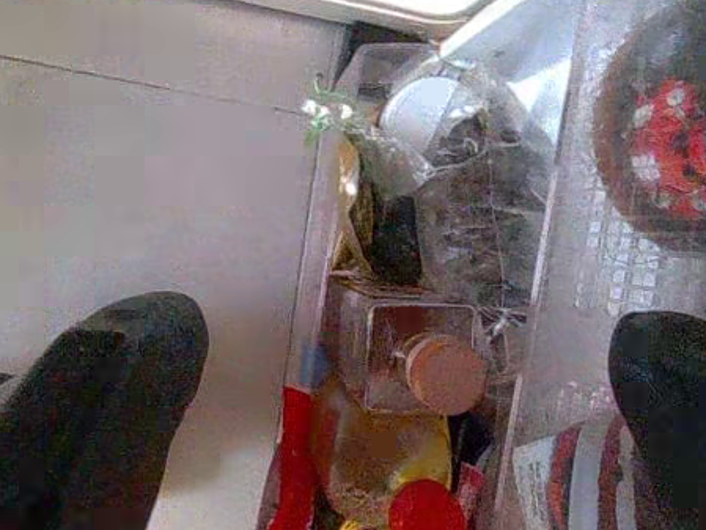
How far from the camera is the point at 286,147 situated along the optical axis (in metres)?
0.50

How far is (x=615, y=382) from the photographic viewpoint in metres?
0.10

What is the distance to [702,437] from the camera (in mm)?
81

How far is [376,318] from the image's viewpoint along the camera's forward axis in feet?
1.06

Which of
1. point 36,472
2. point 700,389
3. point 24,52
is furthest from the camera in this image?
point 24,52

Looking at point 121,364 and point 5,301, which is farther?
point 5,301

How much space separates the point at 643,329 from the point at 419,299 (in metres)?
0.24

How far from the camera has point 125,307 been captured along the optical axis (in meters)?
0.09

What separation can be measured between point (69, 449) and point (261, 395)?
0.47 metres

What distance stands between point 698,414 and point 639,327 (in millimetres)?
15

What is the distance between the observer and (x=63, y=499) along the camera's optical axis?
6.2 centimetres

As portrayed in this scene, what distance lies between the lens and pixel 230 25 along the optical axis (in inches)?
18.62

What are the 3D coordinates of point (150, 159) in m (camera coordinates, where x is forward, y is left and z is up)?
(0.476, 0.151, 0.079)

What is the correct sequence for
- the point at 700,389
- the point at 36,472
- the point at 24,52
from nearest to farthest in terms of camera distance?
the point at 36,472 < the point at 700,389 < the point at 24,52

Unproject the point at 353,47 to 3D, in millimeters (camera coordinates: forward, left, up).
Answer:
(480, 0, 162)

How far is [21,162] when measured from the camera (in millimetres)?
454

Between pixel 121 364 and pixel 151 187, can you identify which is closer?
pixel 121 364

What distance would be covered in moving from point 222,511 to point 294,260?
216 mm

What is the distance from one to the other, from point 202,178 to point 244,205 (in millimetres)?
38

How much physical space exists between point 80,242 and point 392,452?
282mm

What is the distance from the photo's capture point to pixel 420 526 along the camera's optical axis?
31.7cm

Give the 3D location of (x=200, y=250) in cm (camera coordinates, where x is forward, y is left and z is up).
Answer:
(49.4, 11.8, 1.1)

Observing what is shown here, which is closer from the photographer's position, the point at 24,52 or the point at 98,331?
the point at 98,331
